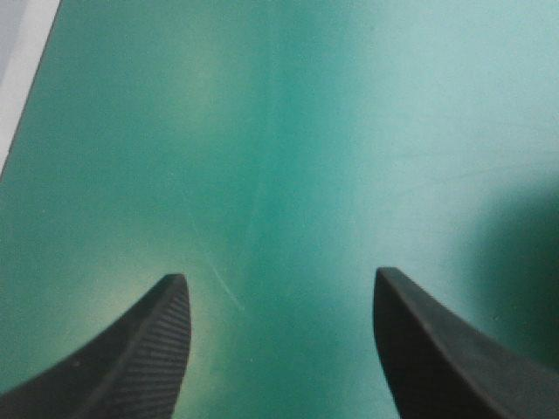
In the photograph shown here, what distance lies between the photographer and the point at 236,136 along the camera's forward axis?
33.0cm

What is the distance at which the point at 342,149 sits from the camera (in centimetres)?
31.7

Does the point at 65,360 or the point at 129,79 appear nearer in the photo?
the point at 65,360

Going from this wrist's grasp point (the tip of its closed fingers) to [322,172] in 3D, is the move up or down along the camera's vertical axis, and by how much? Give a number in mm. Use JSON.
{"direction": "up", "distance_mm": 43}

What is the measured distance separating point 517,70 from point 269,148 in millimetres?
190

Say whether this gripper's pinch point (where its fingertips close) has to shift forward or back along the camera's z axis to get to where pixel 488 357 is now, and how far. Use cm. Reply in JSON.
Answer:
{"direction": "back", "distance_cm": 4.6}

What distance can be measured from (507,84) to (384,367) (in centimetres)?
27.7

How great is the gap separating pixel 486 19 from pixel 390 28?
0.07 meters

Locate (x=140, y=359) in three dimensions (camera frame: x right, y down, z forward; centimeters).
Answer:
(-2.6, 3.3, 8.4)

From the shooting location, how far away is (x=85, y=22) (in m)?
0.38

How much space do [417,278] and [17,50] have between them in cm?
37.2

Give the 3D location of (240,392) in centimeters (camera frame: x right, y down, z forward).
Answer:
(-2.3, 13.1, 27.8)

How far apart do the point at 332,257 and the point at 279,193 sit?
0.06 meters

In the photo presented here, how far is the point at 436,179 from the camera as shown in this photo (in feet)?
0.99

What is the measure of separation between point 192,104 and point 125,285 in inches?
5.73

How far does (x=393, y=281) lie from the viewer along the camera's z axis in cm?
10.5

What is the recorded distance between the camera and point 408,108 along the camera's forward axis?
0.32 metres

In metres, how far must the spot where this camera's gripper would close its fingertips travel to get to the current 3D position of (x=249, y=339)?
0.18

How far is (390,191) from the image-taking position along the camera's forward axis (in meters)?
0.30

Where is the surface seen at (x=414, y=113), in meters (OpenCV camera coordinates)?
(0.102, -0.054, 0.319)

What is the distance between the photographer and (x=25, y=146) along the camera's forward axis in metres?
0.35

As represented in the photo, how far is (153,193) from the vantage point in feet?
1.07

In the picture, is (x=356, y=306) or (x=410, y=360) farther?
(x=356, y=306)

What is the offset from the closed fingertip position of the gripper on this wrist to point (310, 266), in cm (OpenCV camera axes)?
(2.2, 2.3, 17.5)
